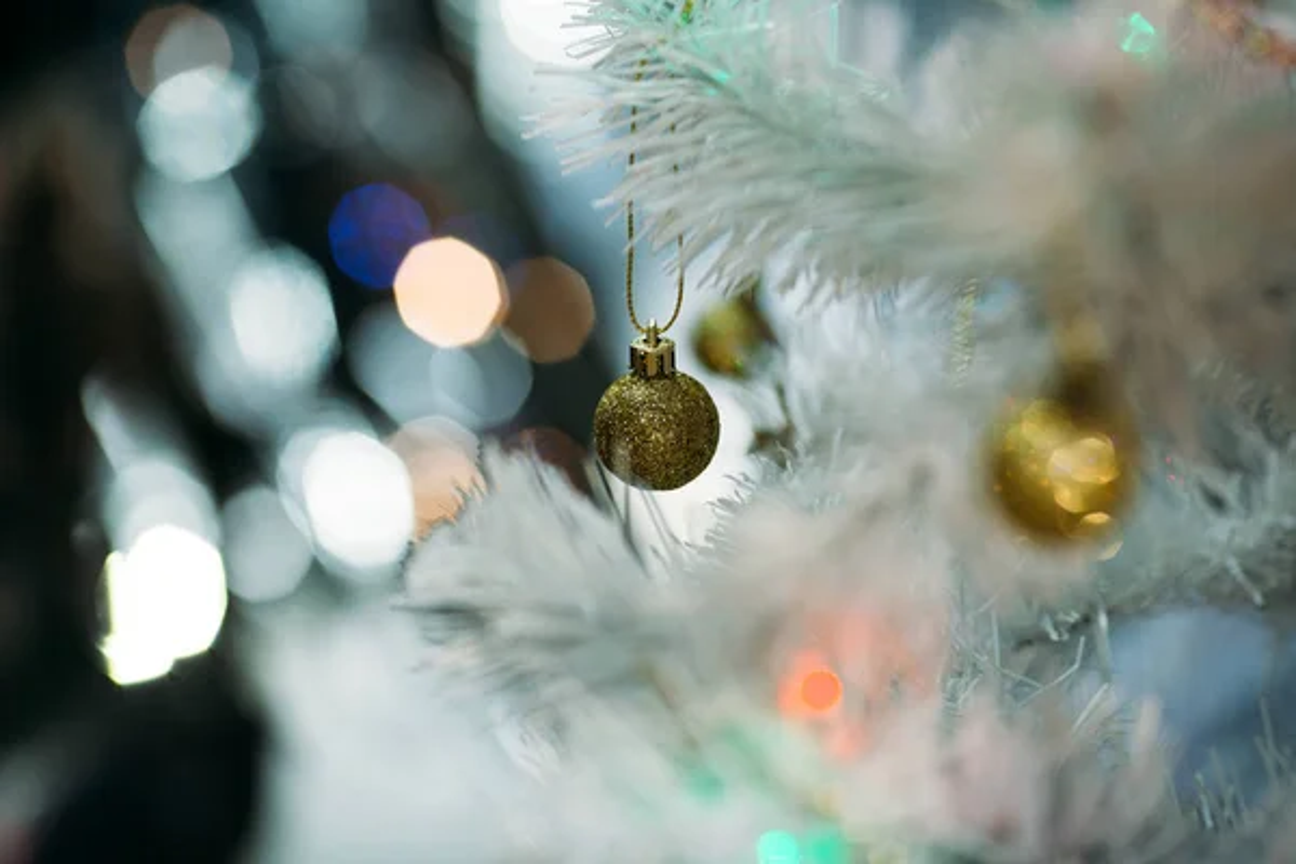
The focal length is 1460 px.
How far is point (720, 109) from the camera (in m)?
0.28
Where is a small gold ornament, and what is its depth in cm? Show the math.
Location: (655, 398)
Edges: (642, 61), (659, 489)
Size in the image = sqrt((659 - 642)^2 + (489 - 61)^2) = 428 px
Actual size ≈ 10.5 cm
Distance from the camera = focal length * actual size / size in the image = 1460 * 10.5 / 428 = 35.8 cm
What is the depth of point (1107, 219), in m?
0.25
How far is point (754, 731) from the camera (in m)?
0.27
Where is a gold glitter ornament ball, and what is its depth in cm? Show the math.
Location: (1065, 459)
Edges: (1042, 541), (1096, 361)
Size in the image = sqrt((1096 - 1042)^2 + (541 - 361)^2) = 188 px
Actual size ≈ 3.6 cm
Distance from the camera = focal length * actual size / size in the image = 1460 * 3.6 / 188 = 28.0 cm
